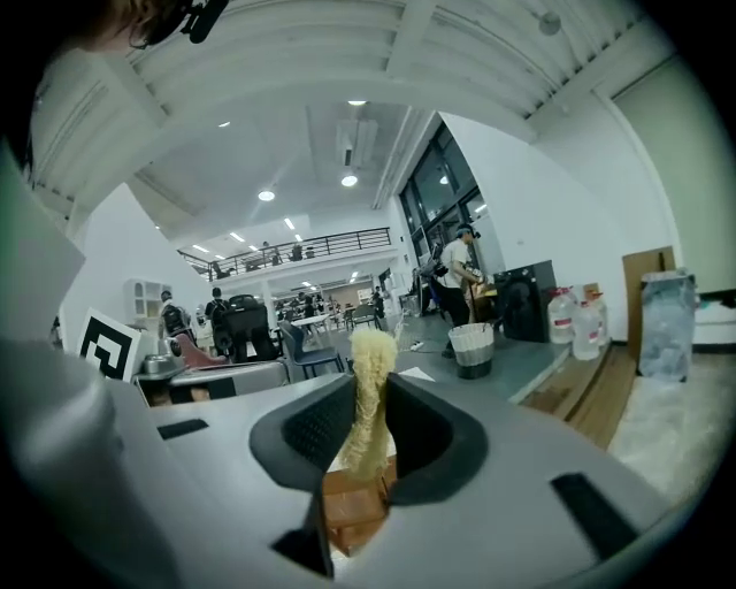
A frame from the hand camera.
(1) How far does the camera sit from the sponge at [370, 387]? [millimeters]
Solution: That's 97 millimeters.
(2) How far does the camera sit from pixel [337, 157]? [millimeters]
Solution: That's 3721 millimeters.
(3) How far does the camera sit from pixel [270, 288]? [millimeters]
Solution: That's 5490 millimeters.
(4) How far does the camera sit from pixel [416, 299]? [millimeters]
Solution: That's 4662 millimeters.
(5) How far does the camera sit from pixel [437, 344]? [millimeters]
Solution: That's 2288 millimeters.
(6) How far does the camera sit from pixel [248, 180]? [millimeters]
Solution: That's 3570 millimeters.
